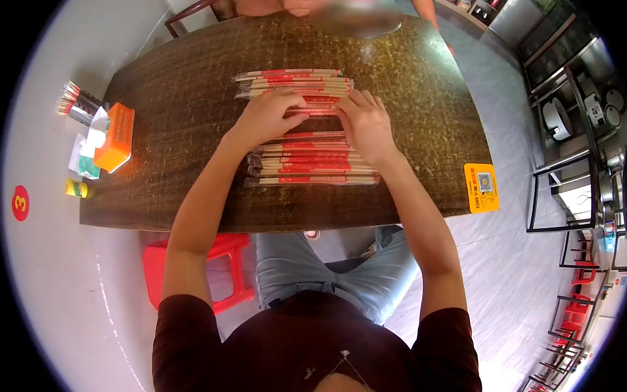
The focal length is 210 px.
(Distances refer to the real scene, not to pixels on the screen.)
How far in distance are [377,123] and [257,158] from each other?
19.6 centimetres

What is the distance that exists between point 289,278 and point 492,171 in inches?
21.74

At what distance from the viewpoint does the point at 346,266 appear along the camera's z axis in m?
0.571

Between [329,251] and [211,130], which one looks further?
[329,251]

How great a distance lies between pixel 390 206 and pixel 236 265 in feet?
2.614

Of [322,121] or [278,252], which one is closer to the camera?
[322,121]

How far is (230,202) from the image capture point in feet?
1.081

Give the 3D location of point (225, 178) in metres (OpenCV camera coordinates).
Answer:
(-0.129, -0.025, 0.284)

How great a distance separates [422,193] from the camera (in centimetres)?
27.5

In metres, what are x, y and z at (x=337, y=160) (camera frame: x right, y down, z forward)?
(0.039, -0.058, 0.329)

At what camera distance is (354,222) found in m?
0.324

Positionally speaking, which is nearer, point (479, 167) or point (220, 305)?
point (479, 167)

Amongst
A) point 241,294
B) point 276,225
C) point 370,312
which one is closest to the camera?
point 276,225

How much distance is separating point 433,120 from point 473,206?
0.618 feet

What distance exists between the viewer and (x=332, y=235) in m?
1.019

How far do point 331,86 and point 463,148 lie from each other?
29.1cm

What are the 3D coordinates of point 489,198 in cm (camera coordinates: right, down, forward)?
(36.1, 0.7, 31.3)

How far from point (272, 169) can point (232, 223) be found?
0.113m

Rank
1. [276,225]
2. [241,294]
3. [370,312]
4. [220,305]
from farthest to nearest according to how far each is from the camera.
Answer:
[241,294] → [220,305] → [370,312] → [276,225]

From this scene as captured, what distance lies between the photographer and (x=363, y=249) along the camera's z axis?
1.010 meters

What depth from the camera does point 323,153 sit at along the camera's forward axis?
1.083 feet

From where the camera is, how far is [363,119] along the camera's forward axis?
26.4 centimetres

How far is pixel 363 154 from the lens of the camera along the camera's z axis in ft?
0.978
